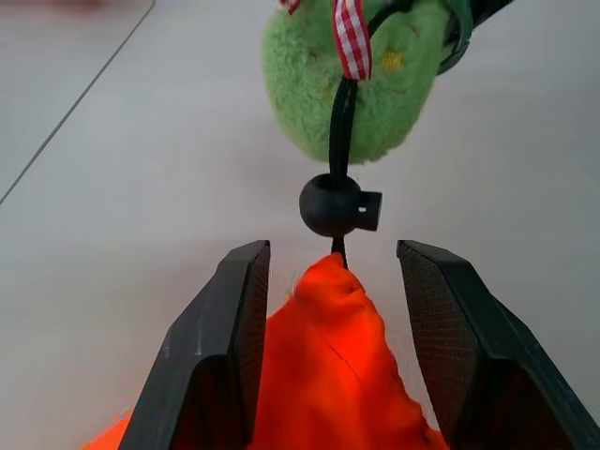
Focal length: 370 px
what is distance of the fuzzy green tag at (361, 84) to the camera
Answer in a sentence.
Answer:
The camera sees the fuzzy green tag at (361, 84) at a depth of 9.3 cm.
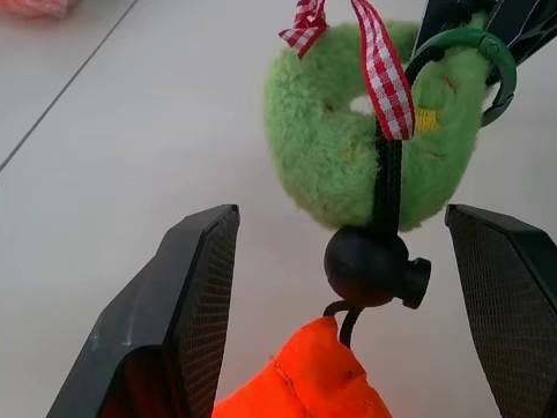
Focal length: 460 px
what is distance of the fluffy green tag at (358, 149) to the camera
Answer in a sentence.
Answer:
The camera sees the fluffy green tag at (358, 149) at a depth of 8.7 cm.
